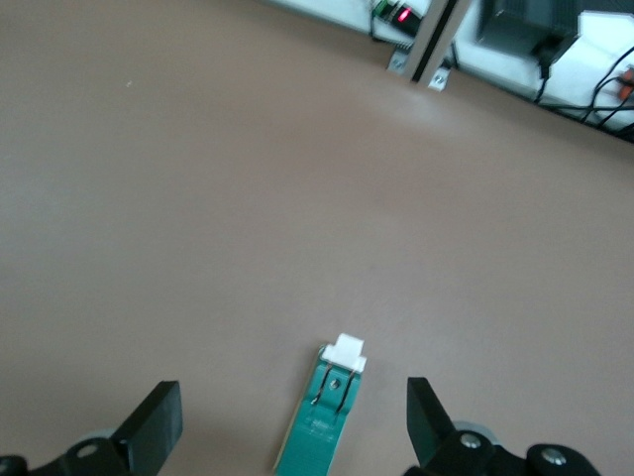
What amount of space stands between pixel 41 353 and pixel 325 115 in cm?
39.3

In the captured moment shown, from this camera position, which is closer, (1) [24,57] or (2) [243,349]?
(2) [243,349]

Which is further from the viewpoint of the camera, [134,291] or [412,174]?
[412,174]

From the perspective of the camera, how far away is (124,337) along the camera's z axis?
1.226 feet

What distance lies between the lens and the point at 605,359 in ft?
1.364

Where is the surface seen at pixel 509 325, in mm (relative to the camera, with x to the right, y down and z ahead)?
(207, 91, 417)

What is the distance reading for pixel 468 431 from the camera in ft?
0.354

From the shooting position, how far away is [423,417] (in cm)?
12.3

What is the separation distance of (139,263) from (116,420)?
150mm

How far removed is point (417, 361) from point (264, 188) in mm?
249

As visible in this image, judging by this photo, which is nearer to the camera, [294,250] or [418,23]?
[294,250]

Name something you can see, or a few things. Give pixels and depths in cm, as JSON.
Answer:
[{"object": "load switch", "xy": [322, 421], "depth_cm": 33.9}]

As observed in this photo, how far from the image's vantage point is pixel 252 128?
45.6 cm

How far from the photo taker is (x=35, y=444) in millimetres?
340

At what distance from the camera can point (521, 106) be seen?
506 mm

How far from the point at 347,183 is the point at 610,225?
32.9cm

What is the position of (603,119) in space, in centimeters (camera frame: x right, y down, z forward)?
(38.8, -16.8, 52.0)

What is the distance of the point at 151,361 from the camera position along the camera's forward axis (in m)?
0.370
